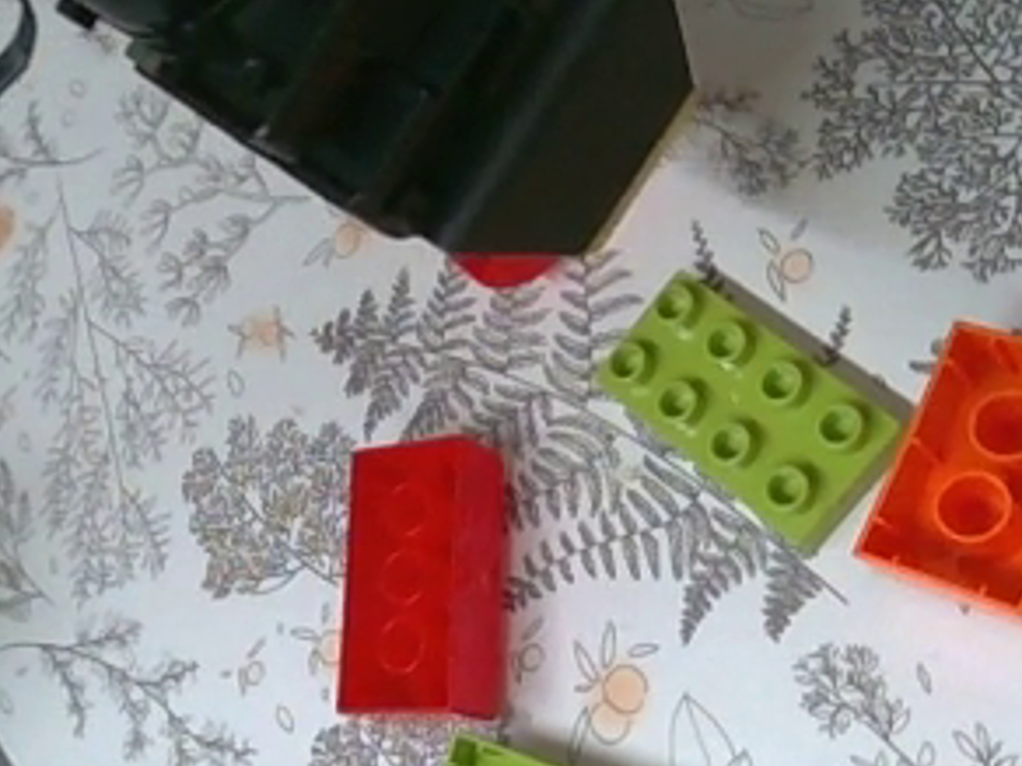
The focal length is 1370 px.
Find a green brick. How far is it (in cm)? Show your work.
Location: (750, 410)
Opposite edges: (700, 472), (795, 351)
Span in pixels = √((795 - 700)² + (472 - 351)²) = 154 px
Actual span ≈ 3.1 cm
Depth = focal length · actual span / span in pixels = 1370 · 3.1 / 154 = 27.6 cm
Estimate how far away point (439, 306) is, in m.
0.36
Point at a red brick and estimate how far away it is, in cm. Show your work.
Location: (421, 582)
Opposite edges: (420, 714), (430, 438)
Span in pixels = √((430 - 420)² + (714 - 438)²) = 276 px
Actual span ≈ 6.4 cm
Depth = focal length · actual span / span in pixels = 1370 · 6.4 / 276 = 31.8 cm
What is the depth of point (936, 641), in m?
0.26
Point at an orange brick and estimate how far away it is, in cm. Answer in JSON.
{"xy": [992, 463], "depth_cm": 24.4}
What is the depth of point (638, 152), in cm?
24.9
